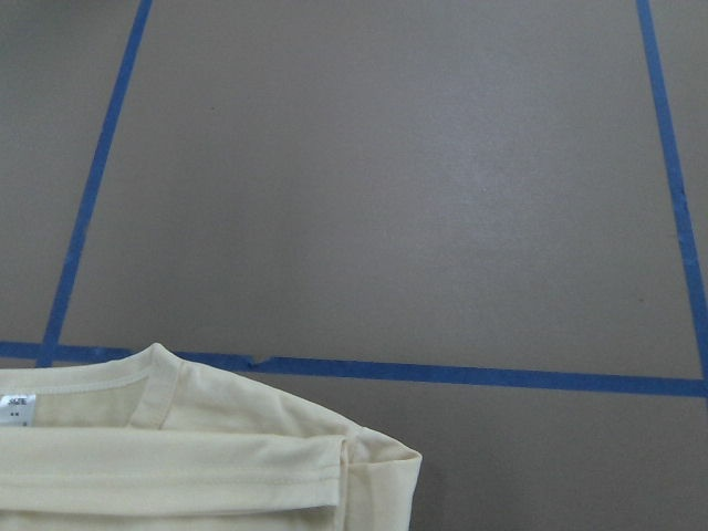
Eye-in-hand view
[INFO] further back: pixel (524,497) or pixel (592,206): pixel (592,206)
[INFO] camera range to pixel (639,134) (cm): 36
[INFO] range to pixel (622,167) (cm): 35
